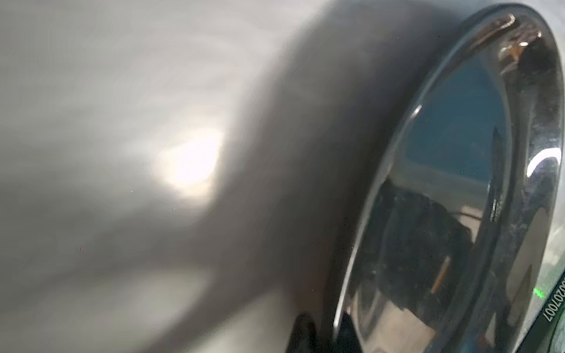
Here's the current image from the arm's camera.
Q: Which is closer to where the photo was taken from, the spot at x=394, y=285 or the spot at x=87, y=291? Use a full sentence.
A: Weighing the spot at x=394, y=285 against the spot at x=87, y=291 for camera distance, the nearer is the spot at x=87, y=291.
Q: I need to know if the spot at x=112, y=197 is closer than 10 cm to the camera.
A: Yes.
Q: Tell me: the spot at x=222, y=244 or the spot at x=92, y=131, which is nearer the camera? Use a full sentence.
A: Between the spot at x=222, y=244 and the spot at x=92, y=131, the lens is nearest to the spot at x=92, y=131.
Q: How far apart are the spot at x=394, y=285 and the spot at x=193, y=308 in real space, point to point? Use a full sentence.
A: The Euclidean distance from the spot at x=394, y=285 to the spot at x=193, y=308 measures 7.0 cm.
